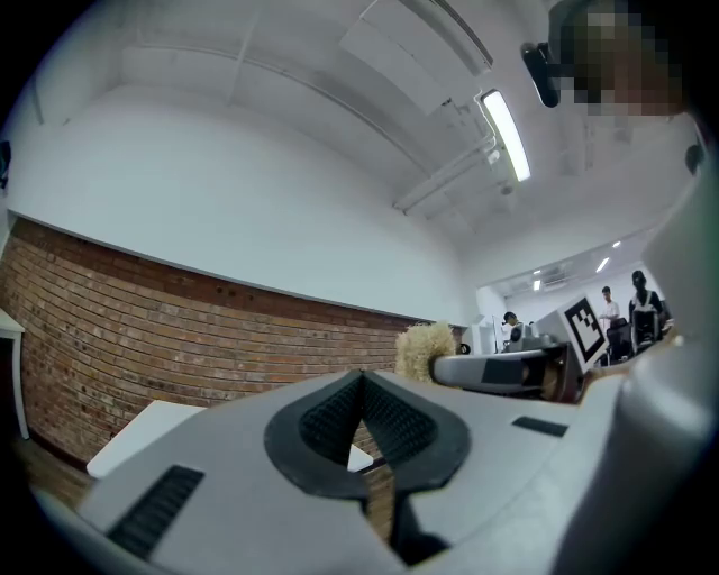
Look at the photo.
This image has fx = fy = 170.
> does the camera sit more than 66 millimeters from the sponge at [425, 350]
yes
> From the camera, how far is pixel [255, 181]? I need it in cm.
It's roughly 100.1 centimeters from the lens.
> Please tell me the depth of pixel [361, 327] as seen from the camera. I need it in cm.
Looks like 143.0 centimeters.
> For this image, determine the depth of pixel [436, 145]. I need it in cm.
Close to 162.3 centimeters.
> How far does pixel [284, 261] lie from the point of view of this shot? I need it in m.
About 1.023 meters.
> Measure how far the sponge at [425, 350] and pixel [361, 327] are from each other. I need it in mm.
Around 1330 millimeters, point to point.
